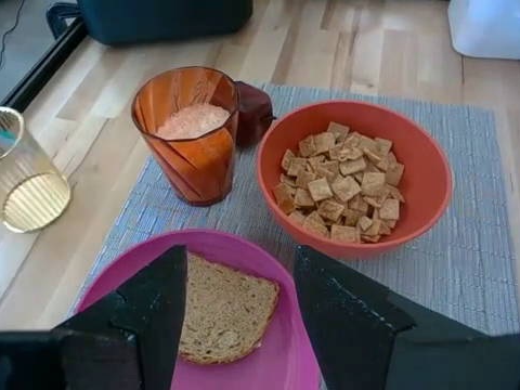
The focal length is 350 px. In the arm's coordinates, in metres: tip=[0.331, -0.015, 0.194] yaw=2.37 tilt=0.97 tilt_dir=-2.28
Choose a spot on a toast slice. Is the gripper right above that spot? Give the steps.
Toast slice: pixel (231, 297)
Going straight down, the gripper lands at: (245, 371)
Offset right in the image: about -0.008 m
Offset up in the image: about 0.052 m
Image right, in the arm's axes = (cos(yaw), sin(yaw)) = (cos(2.37), sin(2.37)) = (-0.717, 0.697)
Image up, in the arm's axes = (-sin(yaw), cos(yaw)) = (-0.697, -0.717)
Move = offset right * image right + offset up * image up = -0.008 * (-0.717, 0.697) + 0.052 * (-0.697, -0.717) = (-0.031, -0.043) m
New position = tip + move = (0.331, -0.015) + (-0.031, -0.043) = (0.300, -0.058) m
Distance to move = sqrt((-0.031)^2 + (-0.043)^2) = 0.053 m
Lined up (within 0.02 m)? 0.053 >= 0.02, so no
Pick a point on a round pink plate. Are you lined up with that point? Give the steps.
Round pink plate: pixel (278, 367)
Going straight down, the gripper lands at: (245, 371)
Offset right in the image: about 0.026 m
Offset up in the image: about 0.002 m
Image right, in the arm's axes = (cos(yaw), sin(yaw)) = (cos(2.37), sin(2.37)) = (-0.717, 0.697)
Image up, in the arm's axes = (-sin(yaw), cos(yaw)) = (-0.697, -0.717)
Move = offset right * image right + offset up * image up = 0.026 * (-0.717, 0.697) + 0.002 * (-0.697, -0.717) = (-0.020, 0.017) m
New position = tip + move = (0.331, -0.015) + (-0.020, 0.017) = (0.311, 0.002) m
Distance to move = sqrt((-0.020)^2 + 0.017^2) = 0.026 m
Lined up (within 0.02 m)? 0.026 >= 0.02, so no
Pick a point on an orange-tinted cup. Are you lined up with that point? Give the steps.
Orange-tinted cup: pixel (195, 158)
Going straight down, the gripper lands at: (245, 371)
Offset right in the image: about -0.031 m
Offset up in the image: about 0.142 m
Image right, in the arm's axes = (cos(yaw), sin(yaw)) = (cos(2.37), sin(2.37)) = (-0.717, 0.697)
Image up, in the arm's axes = (-sin(yaw), cos(yaw)) = (-0.697, -0.717)
Move = offset right * image right + offset up * image up = -0.031 * (-0.717, 0.697) + 0.142 * (-0.697, -0.717) = (-0.077, -0.123) m
New position = tip + move = (0.331, -0.015) + (-0.077, -0.123) = (0.254, -0.138) m
Distance to move = sqrt((-0.077)^2 + (-0.123)^2) = 0.145 m
Lined up (within 0.02 m)? 0.145 >= 0.02, so no
